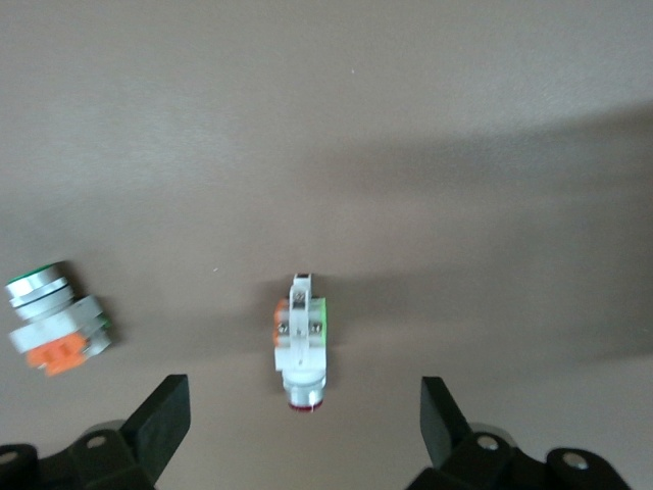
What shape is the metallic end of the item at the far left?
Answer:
A short cylinder
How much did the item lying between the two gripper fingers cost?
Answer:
The photo can't tell us what it cost.
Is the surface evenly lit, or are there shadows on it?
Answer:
It is unevenly lit, with soft dark shadows spreading across the right side.
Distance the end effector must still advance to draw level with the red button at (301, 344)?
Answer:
Approximately 6.5 cm.
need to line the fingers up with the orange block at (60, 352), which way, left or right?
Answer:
Left.
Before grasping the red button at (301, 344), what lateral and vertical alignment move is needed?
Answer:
Left: 0.6 cm, up: 0.2 cm.
